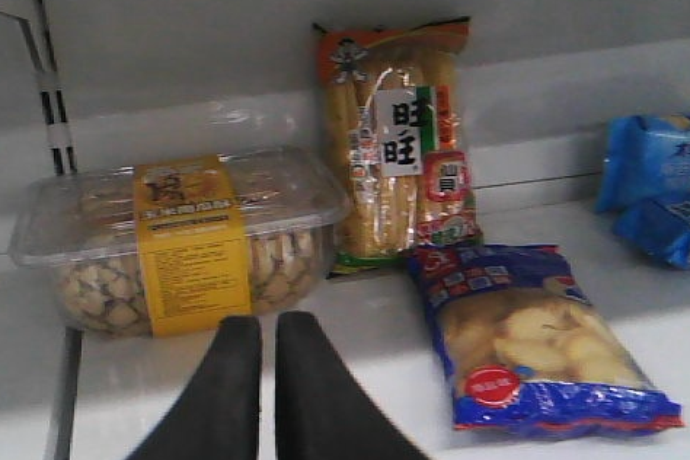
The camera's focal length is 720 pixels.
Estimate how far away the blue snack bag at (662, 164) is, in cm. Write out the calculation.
Real size ≈ 6.5 cm
Edge pixels: (660, 117), (664, 192)
Size in the image = √((664 − 660)² + (192 − 117)²) = 75 px
Distance = focal length × real size / size in the image = 720 × 6.5 / 75 = 62.4 cm
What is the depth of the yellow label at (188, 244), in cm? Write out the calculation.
Real size ≈ 7.2 cm
Edge pixels: (138, 252), (245, 237)
Size in the image = √((245 − 138)² + (252 − 237)²) = 108 px
Distance = focal length × real size / size in the image = 720 × 7.2 / 108 = 48.0 cm
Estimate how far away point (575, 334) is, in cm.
43.6
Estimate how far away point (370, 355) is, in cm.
48.9
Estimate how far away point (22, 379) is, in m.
0.505
